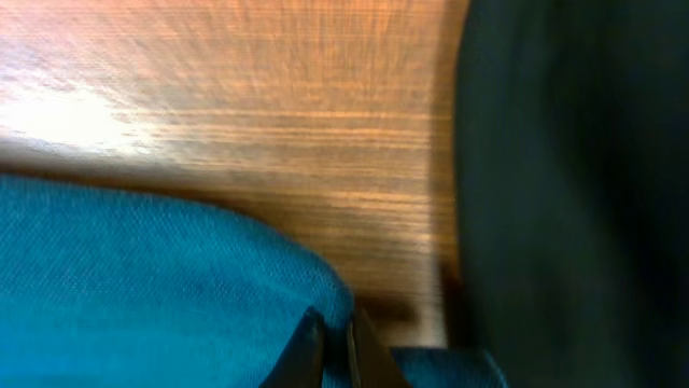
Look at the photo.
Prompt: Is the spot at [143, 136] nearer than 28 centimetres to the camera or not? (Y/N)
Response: Y.

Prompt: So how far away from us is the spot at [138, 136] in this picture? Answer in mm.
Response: 114 millimetres.

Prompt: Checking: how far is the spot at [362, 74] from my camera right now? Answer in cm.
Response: 11.1 centimetres.

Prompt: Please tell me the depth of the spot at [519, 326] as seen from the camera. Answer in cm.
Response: 10.8 centimetres.

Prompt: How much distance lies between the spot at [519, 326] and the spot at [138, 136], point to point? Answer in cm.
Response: 13.7 centimetres.

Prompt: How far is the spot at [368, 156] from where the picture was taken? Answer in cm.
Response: 11.4 centimetres.

